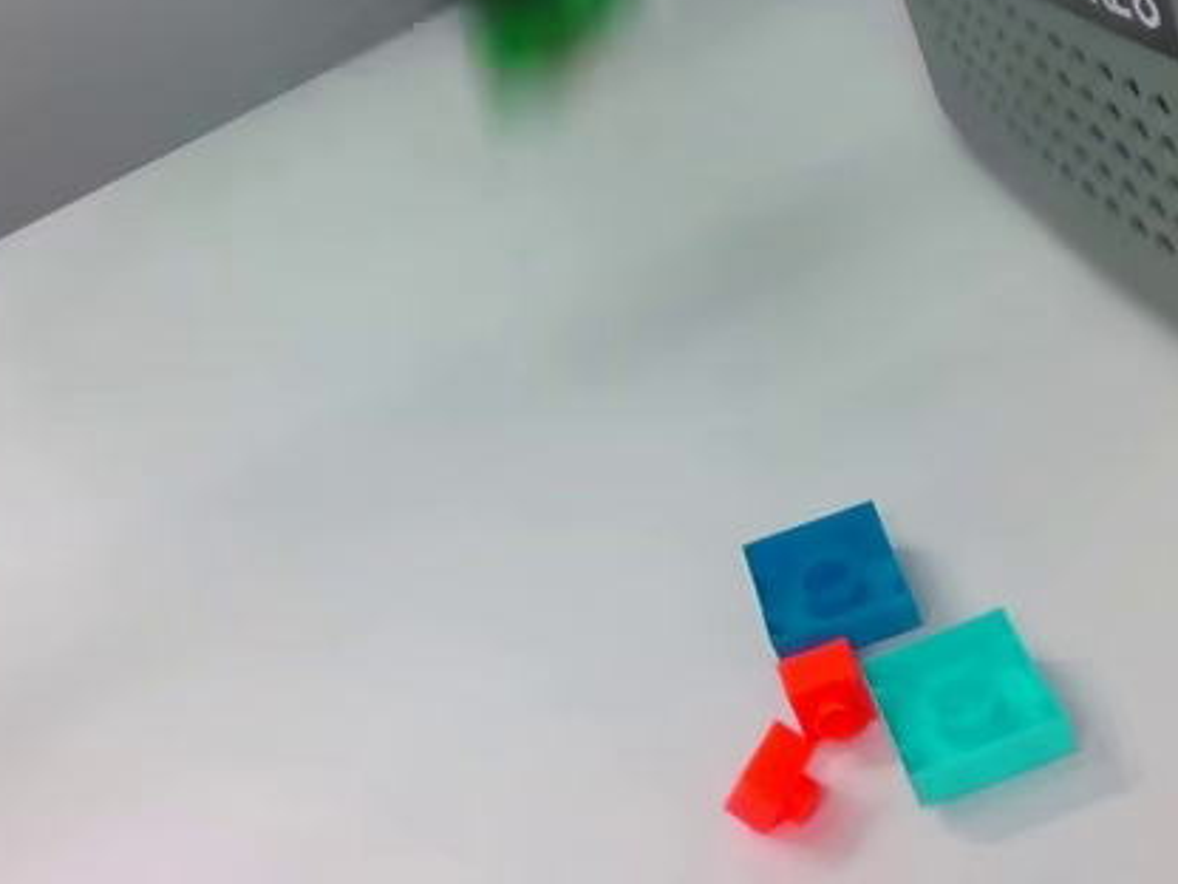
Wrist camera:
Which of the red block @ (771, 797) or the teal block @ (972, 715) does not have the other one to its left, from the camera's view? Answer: the red block
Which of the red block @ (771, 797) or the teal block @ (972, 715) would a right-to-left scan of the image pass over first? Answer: the teal block
